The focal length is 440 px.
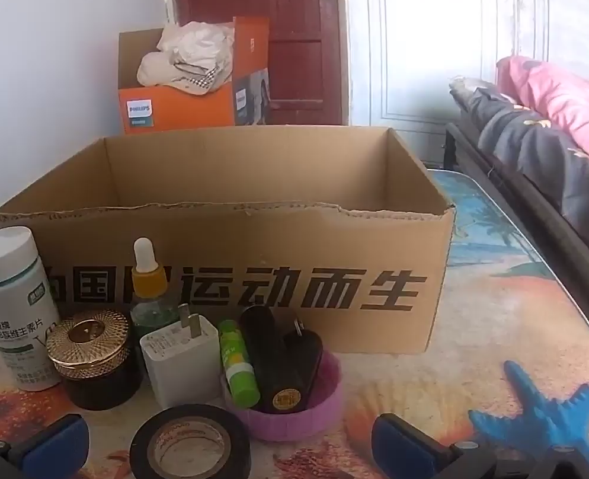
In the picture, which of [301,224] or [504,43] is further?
[504,43]

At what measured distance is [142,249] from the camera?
239 mm

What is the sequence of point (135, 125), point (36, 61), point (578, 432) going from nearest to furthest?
point (578, 432) < point (36, 61) < point (135, 125)

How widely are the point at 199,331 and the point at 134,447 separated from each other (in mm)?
75

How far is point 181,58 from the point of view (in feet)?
4.51

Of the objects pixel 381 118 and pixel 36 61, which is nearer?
pixel 36 61

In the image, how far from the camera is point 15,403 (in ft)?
0.79

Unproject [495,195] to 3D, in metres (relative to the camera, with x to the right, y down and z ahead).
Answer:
(0.465, -0.114, 0.949)

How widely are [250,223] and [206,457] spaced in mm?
132

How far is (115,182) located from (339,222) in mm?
308

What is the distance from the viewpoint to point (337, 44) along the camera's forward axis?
75.94 inches

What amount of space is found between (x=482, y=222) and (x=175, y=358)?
41.7 cm

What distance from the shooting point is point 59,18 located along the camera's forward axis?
3.692 feet

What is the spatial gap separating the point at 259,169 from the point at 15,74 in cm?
95.6

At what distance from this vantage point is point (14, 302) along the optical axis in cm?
22.4

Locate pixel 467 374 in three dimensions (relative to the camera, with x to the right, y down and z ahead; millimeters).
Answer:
(122, 87, 279)

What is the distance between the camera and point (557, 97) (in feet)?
2.66

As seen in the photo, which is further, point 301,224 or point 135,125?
point 135,125

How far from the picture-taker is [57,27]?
112.4 cm

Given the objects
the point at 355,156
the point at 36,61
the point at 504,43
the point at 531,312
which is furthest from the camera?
the point at 504,43

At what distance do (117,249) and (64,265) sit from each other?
0.04m

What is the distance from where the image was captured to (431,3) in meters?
1.77

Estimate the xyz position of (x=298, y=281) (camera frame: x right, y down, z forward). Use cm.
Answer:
(0.3, 2.5, 27.1)
